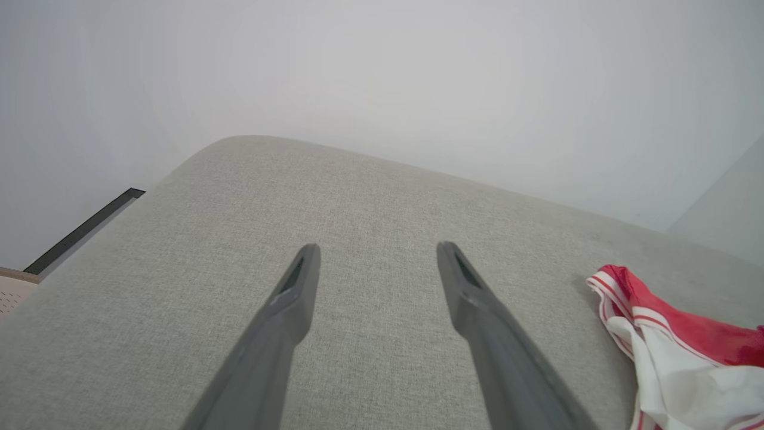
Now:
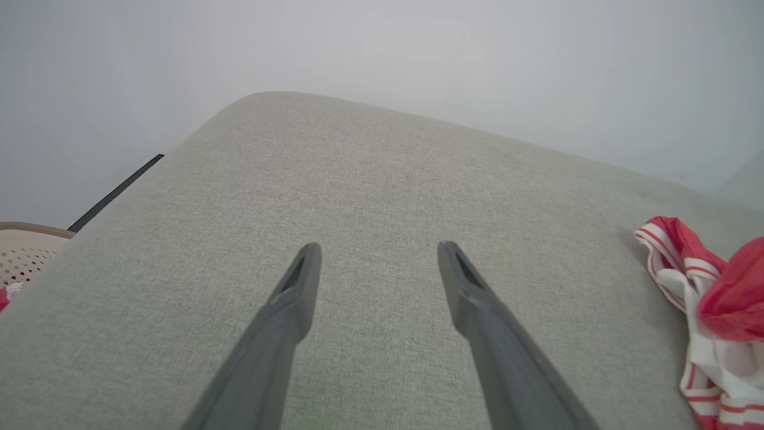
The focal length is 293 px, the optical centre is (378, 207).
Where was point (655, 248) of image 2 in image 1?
[606, 296]
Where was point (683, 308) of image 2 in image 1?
[631, 355]
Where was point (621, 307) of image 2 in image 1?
[573, 356]
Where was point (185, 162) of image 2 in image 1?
[152, 213]
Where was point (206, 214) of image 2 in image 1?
[169, 270]
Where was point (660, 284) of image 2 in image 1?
[610, 331]
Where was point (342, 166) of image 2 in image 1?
[310, 217]
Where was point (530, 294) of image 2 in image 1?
hidden
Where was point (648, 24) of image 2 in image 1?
[597, 79]
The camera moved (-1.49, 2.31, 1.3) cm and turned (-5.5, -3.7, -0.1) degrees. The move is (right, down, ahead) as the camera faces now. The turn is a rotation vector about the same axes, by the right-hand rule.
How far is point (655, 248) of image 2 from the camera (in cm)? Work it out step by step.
Same point in image 1: (606, 296)
Lens distortion: too large to triangulate
Estimated depth ≈ 26.0 cm
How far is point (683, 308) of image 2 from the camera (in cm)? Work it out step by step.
Same point in image 1: (631, 355)
Lens distortion: too large to triangulate
Estimated depth ≈ 22.6 cm
